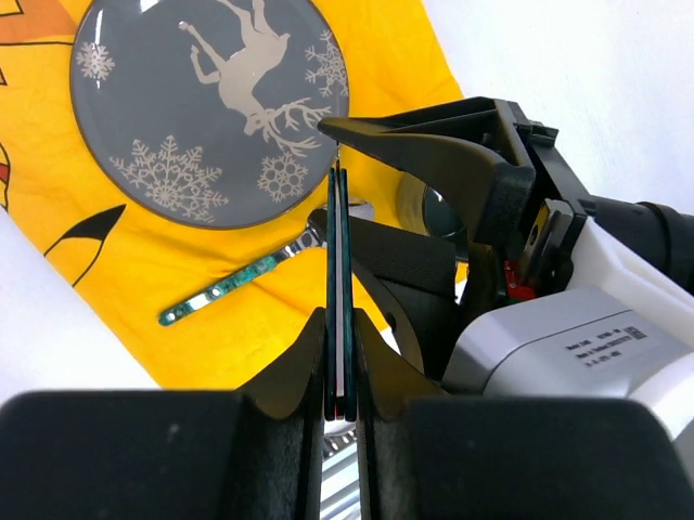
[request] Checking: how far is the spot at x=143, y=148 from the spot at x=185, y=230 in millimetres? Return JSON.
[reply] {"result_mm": 73}
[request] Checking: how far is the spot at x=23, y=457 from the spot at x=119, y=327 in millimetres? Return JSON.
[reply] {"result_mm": 382}
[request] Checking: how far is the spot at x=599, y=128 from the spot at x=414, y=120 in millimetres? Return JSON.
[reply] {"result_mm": 328}
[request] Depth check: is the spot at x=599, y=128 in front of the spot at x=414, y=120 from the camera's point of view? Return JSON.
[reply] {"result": false}
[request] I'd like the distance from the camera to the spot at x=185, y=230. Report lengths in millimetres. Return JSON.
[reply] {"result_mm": 362}
